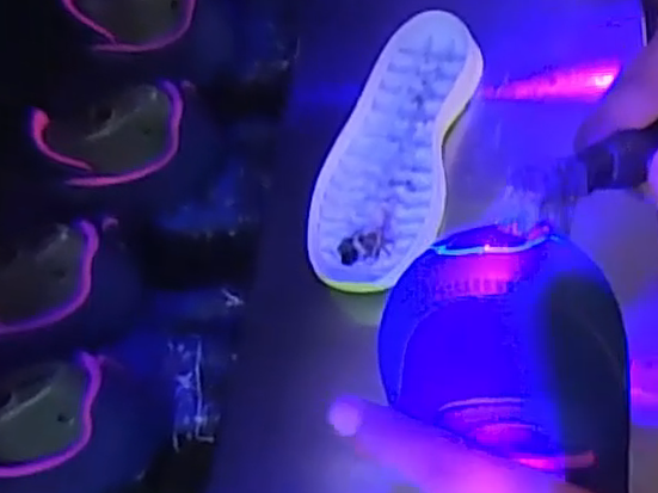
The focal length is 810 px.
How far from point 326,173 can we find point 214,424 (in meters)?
0.17

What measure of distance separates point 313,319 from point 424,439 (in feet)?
0.88

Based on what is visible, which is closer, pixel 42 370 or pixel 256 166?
pixel 42 370

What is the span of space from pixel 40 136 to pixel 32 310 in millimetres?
110

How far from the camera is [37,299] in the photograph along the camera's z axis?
511 mm

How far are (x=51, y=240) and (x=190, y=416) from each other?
5.24 inches

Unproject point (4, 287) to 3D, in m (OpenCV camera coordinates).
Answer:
(-0.187, 0.023, 0.505)

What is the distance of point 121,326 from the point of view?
0.53m

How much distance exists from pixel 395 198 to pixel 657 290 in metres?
0.16

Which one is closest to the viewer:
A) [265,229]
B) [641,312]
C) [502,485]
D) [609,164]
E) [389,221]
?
[502,485]

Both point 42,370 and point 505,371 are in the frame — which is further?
point 42,370

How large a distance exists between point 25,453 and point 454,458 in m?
0.30

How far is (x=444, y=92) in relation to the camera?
1.688 ft

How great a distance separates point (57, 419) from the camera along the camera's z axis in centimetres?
46.4

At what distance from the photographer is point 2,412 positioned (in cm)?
44.6

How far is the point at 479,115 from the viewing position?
1.741ft

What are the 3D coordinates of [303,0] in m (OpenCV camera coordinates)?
(-0.020, -0.203, 0.671)

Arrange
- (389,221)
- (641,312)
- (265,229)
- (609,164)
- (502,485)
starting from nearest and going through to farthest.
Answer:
(502,485)
(609,164)
(641,312)
(389,221)
(265,229)

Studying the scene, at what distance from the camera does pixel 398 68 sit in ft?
1.78

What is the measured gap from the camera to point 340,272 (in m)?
0.47

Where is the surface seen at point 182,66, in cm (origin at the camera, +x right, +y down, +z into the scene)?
(-11.3, -14.0, 64.6)

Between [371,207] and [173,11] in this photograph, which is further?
[173,11]

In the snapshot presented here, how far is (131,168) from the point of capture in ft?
1.81
